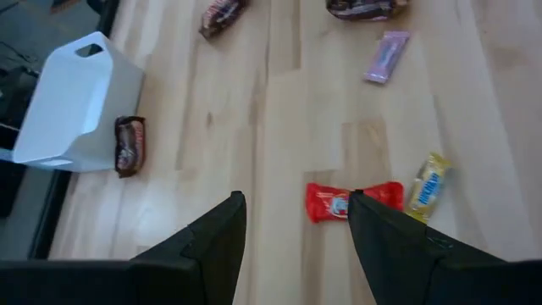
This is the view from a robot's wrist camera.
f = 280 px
Q1. The white bin and the yellow candy at (x=428, y=184): which of them is farther from the lens?
A1. The white bin

Q2. In the real world, how wide is the brown candy at (x=129, y=145)?
A2. 4.0 centimeters

Q3. Find the true width of the purple candy at (x=385, y=58).
A3. 2.4 centimeters

Q4. Quick question, how long is the brown candy at (x=129, y=145)?
A4. 8.7 centimeters

